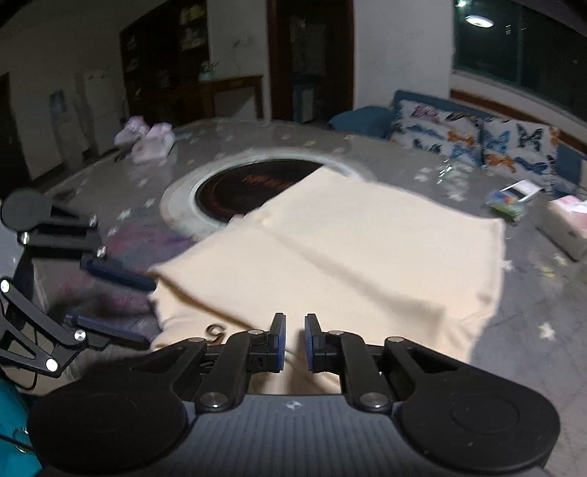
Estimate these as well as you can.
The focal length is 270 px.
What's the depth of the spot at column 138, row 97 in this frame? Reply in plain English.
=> The depth at the spot at column 138, row 97 is 3207 millimetres.
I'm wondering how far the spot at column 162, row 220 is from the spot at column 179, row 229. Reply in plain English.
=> The actual distance between the spot at column 179, row 229 and the spot at column 162, row 220 is close to 40 millimetres.
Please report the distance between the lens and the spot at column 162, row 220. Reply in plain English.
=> The spot at column 162, row 220 has a depth from the camera of 322 millimetres.
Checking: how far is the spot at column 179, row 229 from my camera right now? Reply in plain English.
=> The depth at the spot at column 179, row 229 is 304 millimetres.
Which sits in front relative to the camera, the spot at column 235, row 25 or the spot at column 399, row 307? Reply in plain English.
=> When the spot at column 235, row 25 and the spot at column 399, row 307 are compared by distance to the camera, the closer is the spot at column 399, row 307.
